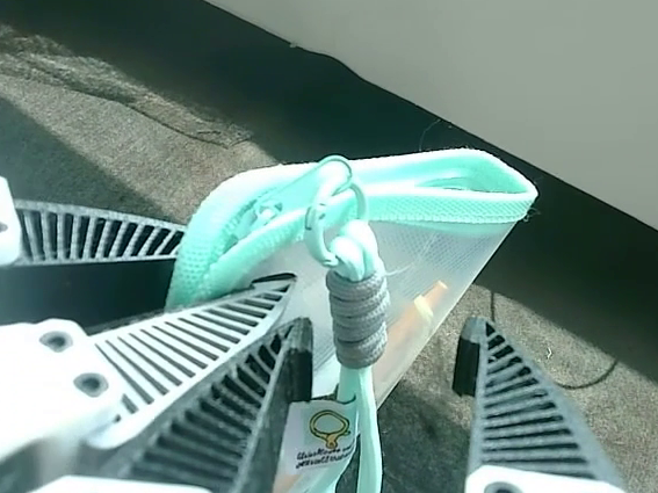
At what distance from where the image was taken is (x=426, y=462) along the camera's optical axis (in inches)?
12.47

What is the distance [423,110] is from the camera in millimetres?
507

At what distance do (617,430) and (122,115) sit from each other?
0.45m

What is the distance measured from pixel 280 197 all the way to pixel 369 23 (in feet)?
1.20

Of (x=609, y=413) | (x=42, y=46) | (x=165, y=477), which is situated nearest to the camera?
(x=165, y=477)

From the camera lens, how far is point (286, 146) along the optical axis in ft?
1.54

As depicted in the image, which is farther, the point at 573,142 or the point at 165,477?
the point at 573,142

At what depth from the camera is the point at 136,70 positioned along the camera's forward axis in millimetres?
510

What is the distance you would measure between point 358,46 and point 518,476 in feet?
1.50

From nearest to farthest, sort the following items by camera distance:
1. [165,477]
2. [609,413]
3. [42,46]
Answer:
1. [165,477]
2. [609,413]
3. [42,46]

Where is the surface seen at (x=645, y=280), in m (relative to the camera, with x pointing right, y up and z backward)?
(0.242, -0.026, -0.402)

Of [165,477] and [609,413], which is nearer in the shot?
[165,477]

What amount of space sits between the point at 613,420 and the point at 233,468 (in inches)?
12.90

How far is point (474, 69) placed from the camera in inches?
16.88

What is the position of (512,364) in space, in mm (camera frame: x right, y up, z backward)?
(39, -25, -111)

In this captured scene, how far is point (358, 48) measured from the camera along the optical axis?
1.579ft

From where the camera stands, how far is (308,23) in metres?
0.49

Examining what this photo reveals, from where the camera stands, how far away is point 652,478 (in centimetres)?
31.8

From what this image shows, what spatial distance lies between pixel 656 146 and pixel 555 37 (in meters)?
0.11

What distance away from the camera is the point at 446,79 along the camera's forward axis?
0.45 m

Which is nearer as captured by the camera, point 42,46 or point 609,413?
point 609,413

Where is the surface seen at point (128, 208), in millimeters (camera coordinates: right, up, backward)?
(-150, 29, -397)
